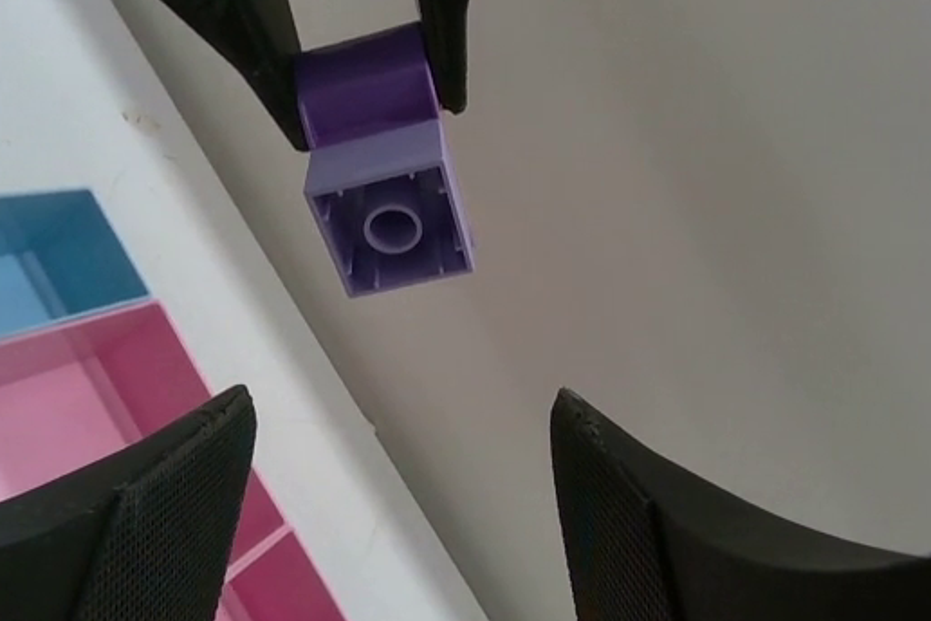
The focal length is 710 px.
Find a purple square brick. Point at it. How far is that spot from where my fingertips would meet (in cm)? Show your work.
Where the fingertips would meet: pixel (398, 405), depth ~ 14.9 cm
Purple square brick: pixel (381, 194), depth ~ 15.7 cm
Forward = object depth - fingertip depth = 15.7 - 14.9 = 0.8 cm
Right of the fingertips ~ -0.4 cm
Down from the fingertips ~ -4.6 cm
Distance = sqrt(forward**2 + right**2 + down**2) = sqrt(0.8**2 + (-0.4)**2 + (-4.6)**2) = 4.7 cm
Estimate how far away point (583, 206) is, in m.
0.508
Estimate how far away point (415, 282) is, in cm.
16.9
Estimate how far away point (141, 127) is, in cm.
56.6
